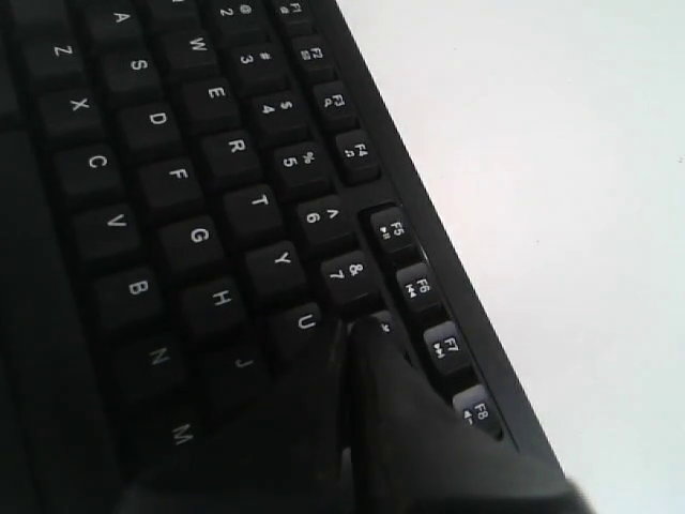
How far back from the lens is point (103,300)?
Estimated at 5.3 inches.
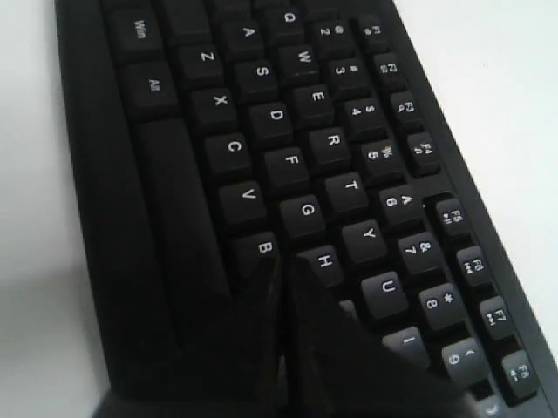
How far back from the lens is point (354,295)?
Estimated at 5.8 inches.
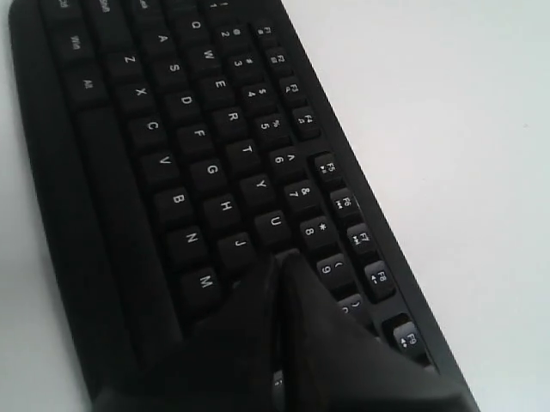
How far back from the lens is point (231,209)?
Estimated at 7.5 inches.
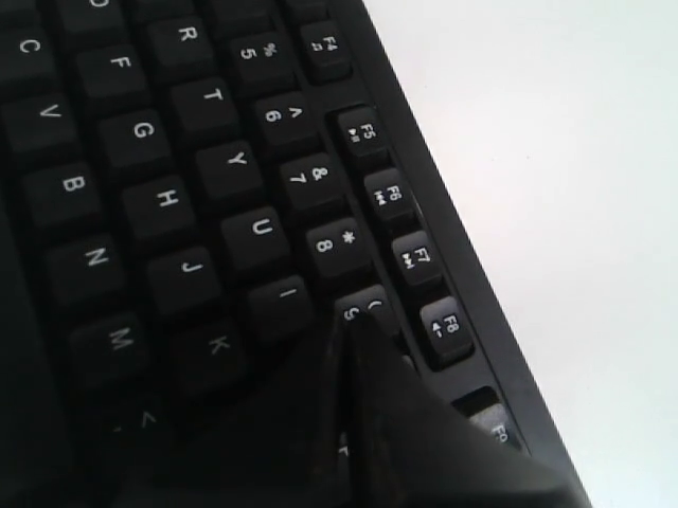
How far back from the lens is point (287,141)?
Estimated at 5.5 inches.
